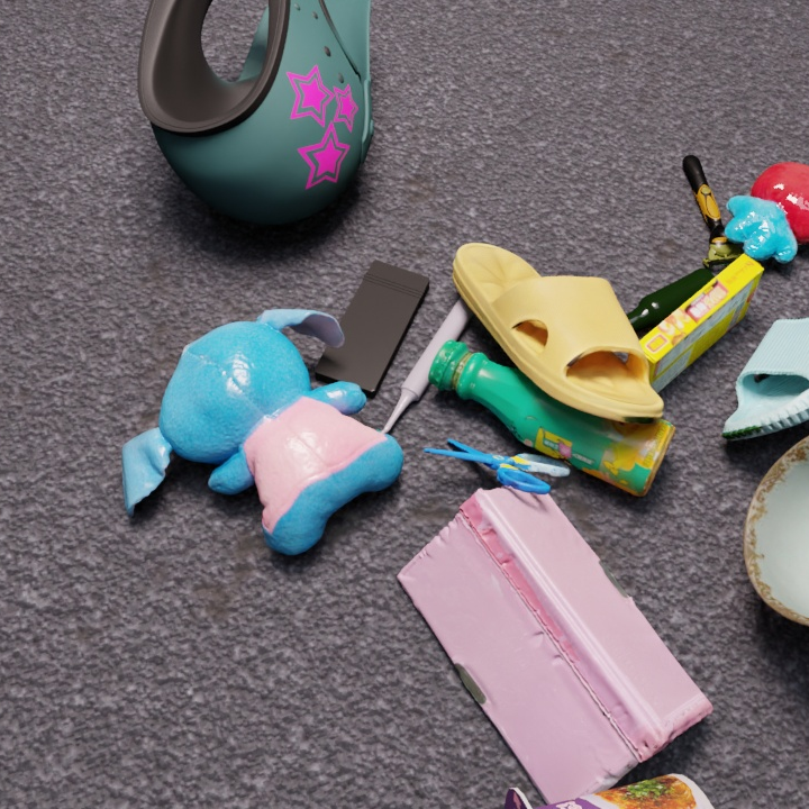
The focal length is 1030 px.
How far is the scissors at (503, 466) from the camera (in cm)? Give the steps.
Edge pixels: (425, 448), (560, 476)
True size parallel to the image plane ≈ 11.4 cm
Size in the image = √((560 - 425)² + (476 - 448)²) = 138 px
Depth = focal length · true size / size in the image = 1030 · 11.4 / 138 = 85.1 cm
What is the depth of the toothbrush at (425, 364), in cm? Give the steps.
Edge pixels: (465, 305), (385, 433)
True size parallel to the image plane ≈ 13.4 cm
Size in the image = √((465 - 385)² + (433 - 305)²) = 151 px
Depth = focal length · true size / size in the image = 1030 · 13.4 / 151 = 91.4 cm
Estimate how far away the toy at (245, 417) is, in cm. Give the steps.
Edge pixels: (122, 452), (403, 452)
True size parallel to the image plane ≈ 22.3 cm
Size in the image = 403 - 122 = 281 px
Depth = focal length · true size / size in the image = 1030 · 22.3 / 281 = 81.7 cm
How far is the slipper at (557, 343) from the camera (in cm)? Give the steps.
Edge pixels: (488, 243), (632, 421)
True size parallel to the image plane ≈ 19.3 cm
Size in the image = √((632 - 488)² + (421 - 243)²) = 229 px
Depth = focal length · true size / size in the image = 1030 · 19.3 / 229 = 86.8 cm
